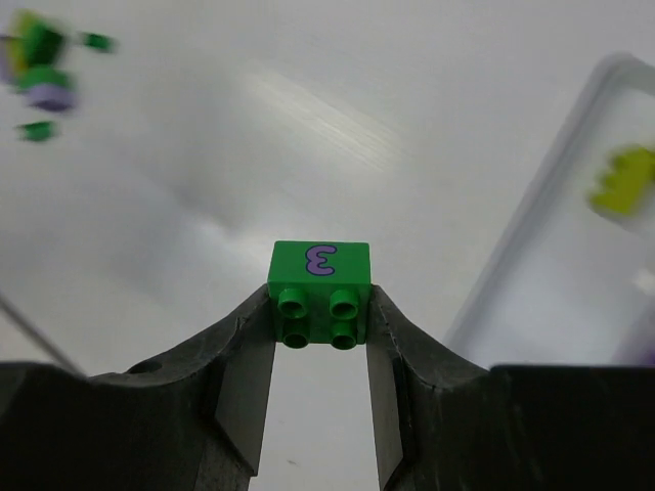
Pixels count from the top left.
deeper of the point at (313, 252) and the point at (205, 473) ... The point at (313, 252)
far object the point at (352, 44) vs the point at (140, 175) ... The point at (140, 175)
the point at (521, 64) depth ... 32 cm
